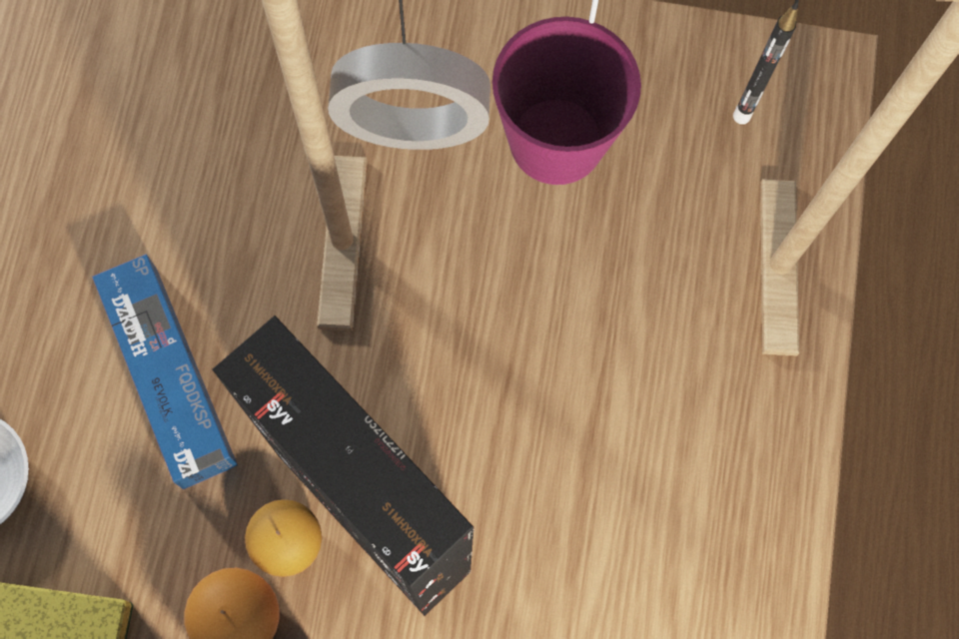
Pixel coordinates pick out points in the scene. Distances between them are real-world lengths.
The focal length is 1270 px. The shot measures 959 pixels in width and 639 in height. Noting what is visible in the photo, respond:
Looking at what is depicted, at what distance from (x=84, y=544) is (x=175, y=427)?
125mm

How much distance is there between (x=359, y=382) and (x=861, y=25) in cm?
150.1

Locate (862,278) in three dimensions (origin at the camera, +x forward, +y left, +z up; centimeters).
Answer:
(209.9, -63.5, 6.9)

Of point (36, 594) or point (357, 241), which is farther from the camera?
point (357, 241)

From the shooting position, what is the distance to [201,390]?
3.414ft

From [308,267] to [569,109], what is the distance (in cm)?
38.9

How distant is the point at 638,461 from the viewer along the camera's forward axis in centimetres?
106.9

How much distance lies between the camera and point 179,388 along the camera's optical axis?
1.041m

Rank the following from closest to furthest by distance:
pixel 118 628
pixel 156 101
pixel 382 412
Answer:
1. pixel 118 628
2. pixel 382 412
3. pixel 156 101

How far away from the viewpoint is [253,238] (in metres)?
1.121

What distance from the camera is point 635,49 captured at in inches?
46.42

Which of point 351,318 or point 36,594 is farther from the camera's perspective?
point 351,318

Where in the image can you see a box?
(350, 464)

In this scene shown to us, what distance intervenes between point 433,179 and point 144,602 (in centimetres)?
43.9

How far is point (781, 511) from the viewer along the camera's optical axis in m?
1.058

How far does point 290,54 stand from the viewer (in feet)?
2.521

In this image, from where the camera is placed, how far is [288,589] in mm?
1034

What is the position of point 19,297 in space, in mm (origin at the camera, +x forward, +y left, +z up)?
(1102, 401, 20)
